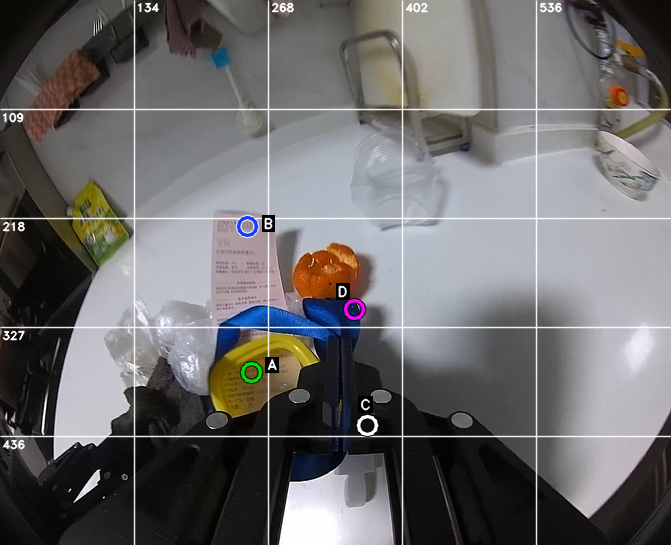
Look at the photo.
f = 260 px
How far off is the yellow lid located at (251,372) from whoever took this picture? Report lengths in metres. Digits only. 0.138
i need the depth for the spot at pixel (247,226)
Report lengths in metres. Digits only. 0.196
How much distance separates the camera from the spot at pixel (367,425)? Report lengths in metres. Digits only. 0.071
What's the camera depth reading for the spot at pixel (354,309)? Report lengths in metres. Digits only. 0.139
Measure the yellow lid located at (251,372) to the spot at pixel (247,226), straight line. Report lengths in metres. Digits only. 0.117
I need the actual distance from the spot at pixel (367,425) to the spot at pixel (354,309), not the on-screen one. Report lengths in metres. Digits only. 0.075
